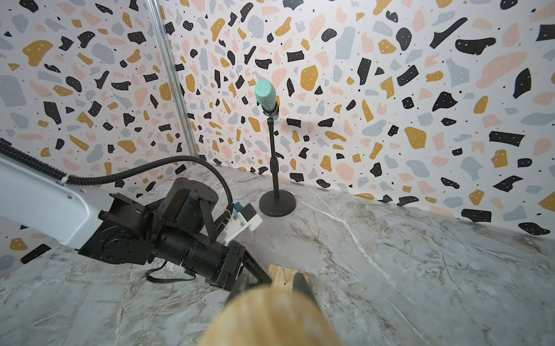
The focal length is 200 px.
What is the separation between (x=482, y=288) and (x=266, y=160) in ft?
2.091

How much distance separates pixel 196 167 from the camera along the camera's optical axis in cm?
90.3

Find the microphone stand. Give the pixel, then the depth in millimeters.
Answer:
[274,165], 568 millimeters

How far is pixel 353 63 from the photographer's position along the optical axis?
0.532 m

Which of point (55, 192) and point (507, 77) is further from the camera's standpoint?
point (507, 77)

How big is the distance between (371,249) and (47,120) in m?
0.925

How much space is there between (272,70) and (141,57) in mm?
503

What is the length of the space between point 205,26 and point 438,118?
2.436 ft

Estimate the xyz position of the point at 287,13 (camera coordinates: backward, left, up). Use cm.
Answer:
(-54.9, -2.6, 41.1)

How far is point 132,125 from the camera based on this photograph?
29.13 inches

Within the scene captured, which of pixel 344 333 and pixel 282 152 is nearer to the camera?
pixel 344 333

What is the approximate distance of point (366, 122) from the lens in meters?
0.580

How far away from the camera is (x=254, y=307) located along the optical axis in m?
0.072

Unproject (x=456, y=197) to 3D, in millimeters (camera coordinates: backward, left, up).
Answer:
(-554, -472, -61)

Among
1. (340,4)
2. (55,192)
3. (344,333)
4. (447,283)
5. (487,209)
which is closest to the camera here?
(55,192)

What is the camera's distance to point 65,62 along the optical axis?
56.2 cm

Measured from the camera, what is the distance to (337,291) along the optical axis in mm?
402

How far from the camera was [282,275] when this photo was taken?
15.50 inches
